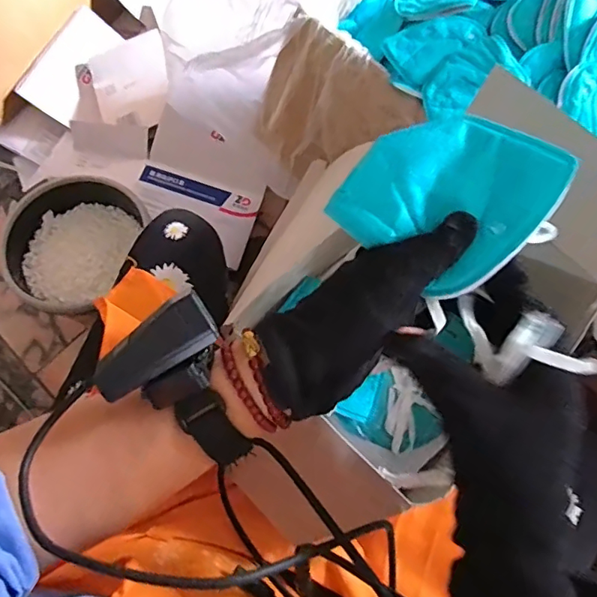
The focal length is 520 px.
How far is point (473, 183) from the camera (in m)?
0.304
